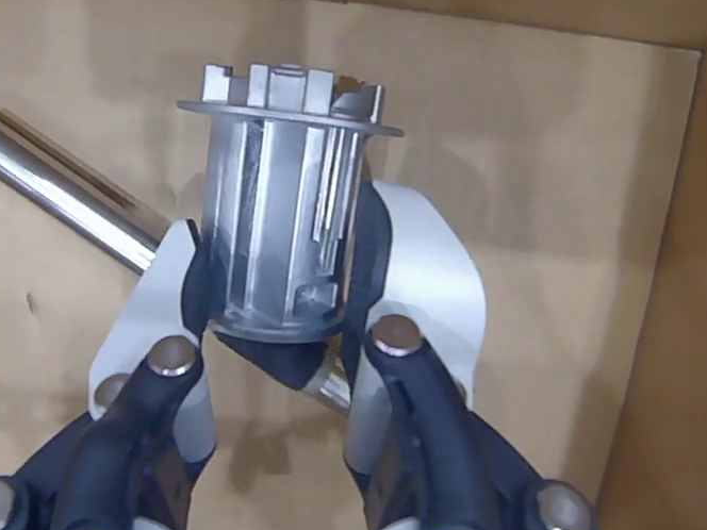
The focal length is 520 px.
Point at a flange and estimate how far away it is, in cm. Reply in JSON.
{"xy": [281, 172], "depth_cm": 10.8}
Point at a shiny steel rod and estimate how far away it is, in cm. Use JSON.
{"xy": [50, 172], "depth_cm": 15.7}
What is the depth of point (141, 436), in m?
0.074
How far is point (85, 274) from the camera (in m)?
0.176
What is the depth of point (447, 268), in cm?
8.7
